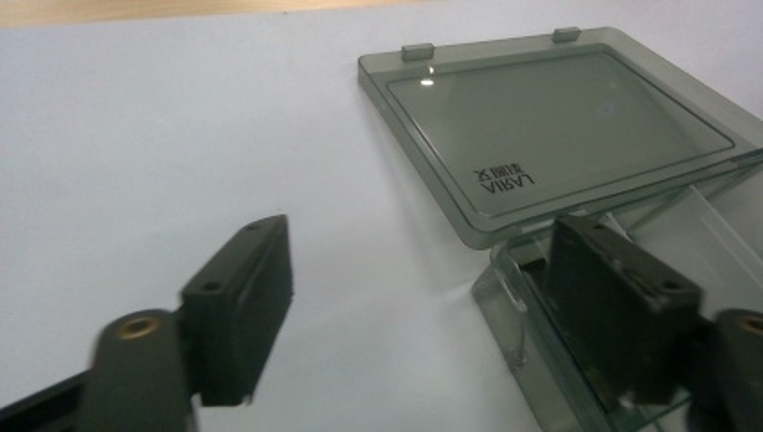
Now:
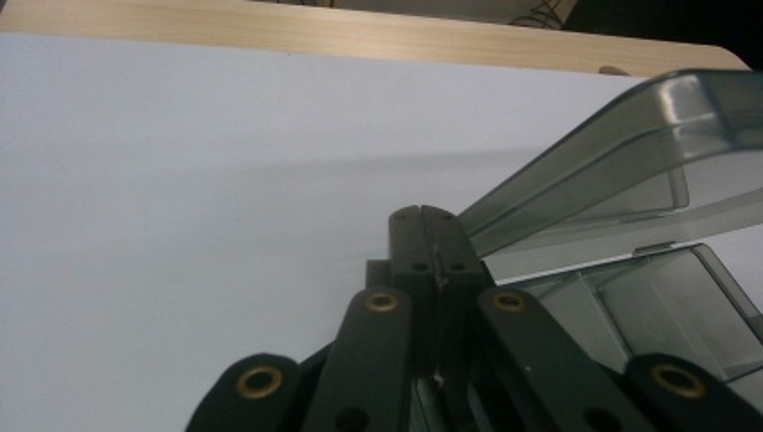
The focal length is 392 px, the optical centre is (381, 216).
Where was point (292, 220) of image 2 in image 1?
[343, 197]
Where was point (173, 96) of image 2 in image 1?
[166, 77]
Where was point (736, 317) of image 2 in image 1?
out of view
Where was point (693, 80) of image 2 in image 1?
moved
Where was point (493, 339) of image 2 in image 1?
on the gripper
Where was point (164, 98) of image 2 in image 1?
[156, 81]
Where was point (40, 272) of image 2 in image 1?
[58, 312]
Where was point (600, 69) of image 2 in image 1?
out of view
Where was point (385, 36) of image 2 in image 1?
out of view
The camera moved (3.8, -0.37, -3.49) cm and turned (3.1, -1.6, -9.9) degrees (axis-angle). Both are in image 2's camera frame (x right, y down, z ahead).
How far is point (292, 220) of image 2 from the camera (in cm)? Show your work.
In image 1: (343, 197)
Lens distortion: small
With the camera's turn undone = (343, 197) rotated by (-3.1, 1.6, 9.9) degrees = (356, 213)
Disparity in x = 356 - 292 = 64 px
Pixels from centre = 356 - 381 = -25 px
Depth = (focal length * move right - pixels from centre * move ahead) / disparity = (392 * 3.8 - (-25) * (-3.49)) / 64 = (1489.6 - 87.25) / 64 = 1402.35 / 64 = 21.9 cm
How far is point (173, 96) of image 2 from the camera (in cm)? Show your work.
In image 1: (166, 77)
Lens distortion: small
With the camera's turn undone = (166, 77) rotated by (-3.1, 1.6, 9.9) degrees = (208, 70)
Disparity in x = 208 - 173 = 35 px
Pixels from centre = 208 - 381 = -173 px
Depth = (focal length * move right - pixels from centre * move ahead) / disparity = (392 * 3.8 - (-173) * (-3.49)) / 35 = (1489.6 - 603.77) / 35 = 885.83 / 35 = 25.3 cm
